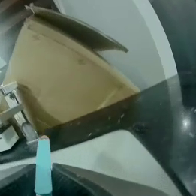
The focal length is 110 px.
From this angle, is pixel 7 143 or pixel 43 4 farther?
pixel 43 4

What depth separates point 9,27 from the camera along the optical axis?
1.18m

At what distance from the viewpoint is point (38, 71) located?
0.25 metres

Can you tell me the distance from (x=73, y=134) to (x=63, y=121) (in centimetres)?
8.8

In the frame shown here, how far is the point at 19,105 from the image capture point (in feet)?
0.69

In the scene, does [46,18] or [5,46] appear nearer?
[46,18]

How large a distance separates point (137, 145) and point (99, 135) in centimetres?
7.4

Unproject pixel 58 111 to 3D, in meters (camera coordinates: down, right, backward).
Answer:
(0.037, -0.106, -0.304)

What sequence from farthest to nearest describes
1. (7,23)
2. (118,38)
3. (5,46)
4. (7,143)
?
(5,46) > (7,23) > (118,38) > (7,143)

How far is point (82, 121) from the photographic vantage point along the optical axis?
0.967 feet

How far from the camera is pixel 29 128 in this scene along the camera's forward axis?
23.6 cm

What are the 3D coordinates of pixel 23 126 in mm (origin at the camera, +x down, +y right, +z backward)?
(70, -176, -229)

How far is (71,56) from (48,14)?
110mm

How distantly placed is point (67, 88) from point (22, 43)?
0.16 meters

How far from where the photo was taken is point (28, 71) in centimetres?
24.7

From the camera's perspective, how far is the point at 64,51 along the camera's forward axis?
0.25 metres

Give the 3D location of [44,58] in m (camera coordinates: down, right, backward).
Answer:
(-0.098, -0.120, -0.247)

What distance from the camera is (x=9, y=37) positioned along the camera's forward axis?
137.4 centimetres

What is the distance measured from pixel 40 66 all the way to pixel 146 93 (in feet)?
0.92

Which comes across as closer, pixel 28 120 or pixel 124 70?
pixel 28 120

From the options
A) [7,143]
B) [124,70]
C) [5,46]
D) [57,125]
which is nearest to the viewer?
[7,143]

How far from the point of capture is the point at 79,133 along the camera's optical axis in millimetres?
243

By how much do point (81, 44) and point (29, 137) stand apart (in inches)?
10.59
